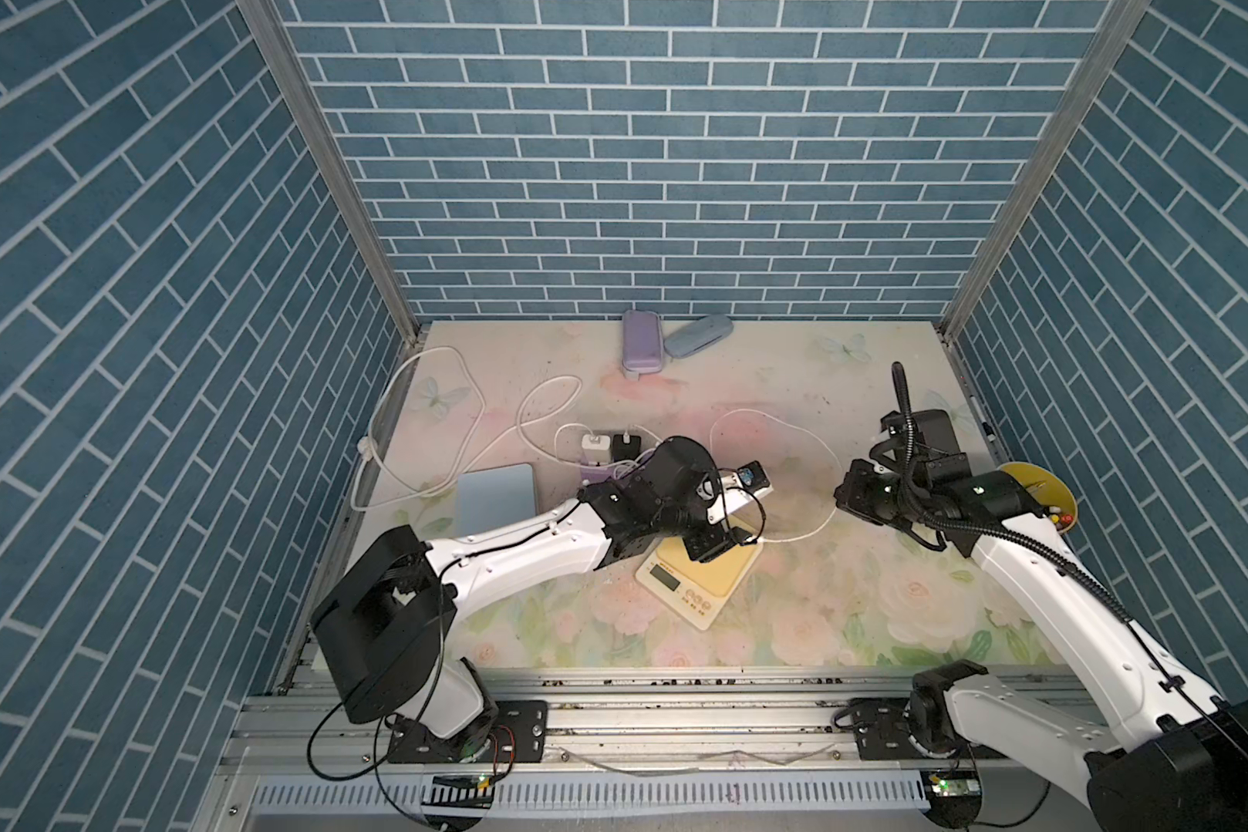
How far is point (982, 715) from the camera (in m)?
0.597
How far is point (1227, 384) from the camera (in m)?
0.666
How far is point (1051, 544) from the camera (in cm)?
50.7
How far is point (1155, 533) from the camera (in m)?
0.764
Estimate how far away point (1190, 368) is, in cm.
70.9
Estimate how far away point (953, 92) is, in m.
0.891
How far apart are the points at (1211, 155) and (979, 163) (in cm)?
33.5
